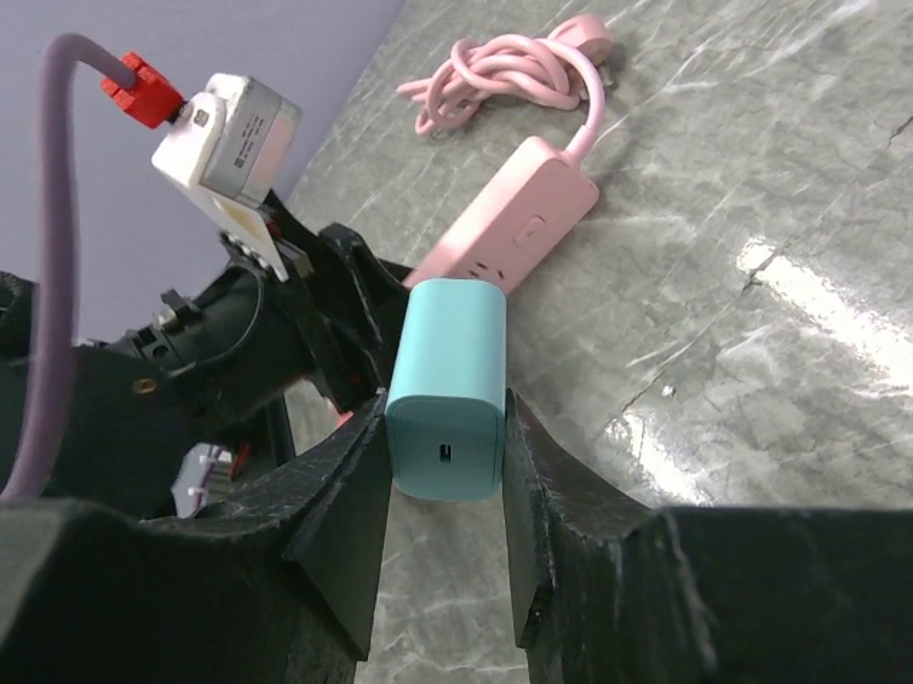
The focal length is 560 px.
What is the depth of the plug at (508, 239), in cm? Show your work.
Physical size ≈ 4.8 cm
Opposite edges: (469, 205), (537, 264)
Apparent size = √((537 − 469)² + (264 − 205)²) = 90 px
Distance from the camera = focal length × physical size / apparent size = 560 × 4.8 / 90 = 29.9 cm
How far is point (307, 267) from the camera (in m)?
0.234
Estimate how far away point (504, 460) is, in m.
0.140
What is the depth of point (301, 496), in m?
0.081
